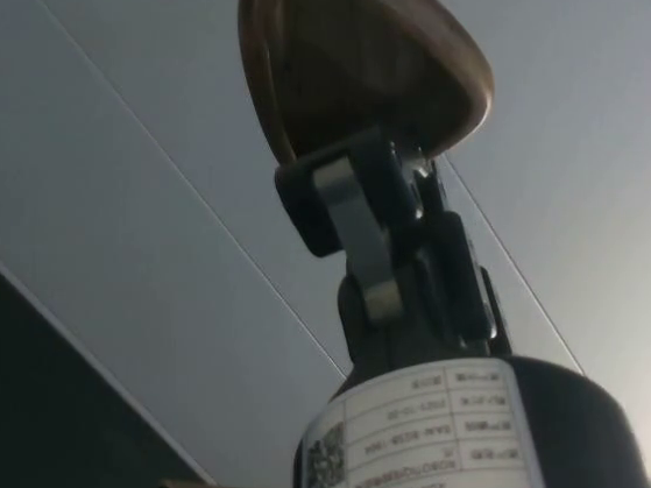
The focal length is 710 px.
In the real scene, point (146, 347) and point (117, 80) are separated by 2 feet, point to point.
The distance from point (59, 458) to point (219, 362) is 1 foot.
The nearer to the camera, of point (146, 347) and point (117, 80), is point (117, 80).
Looking through the camera, point (139, 56) is about 4 feet away.
Judging by eye, point (23, 487) is 4 feet from the camera.
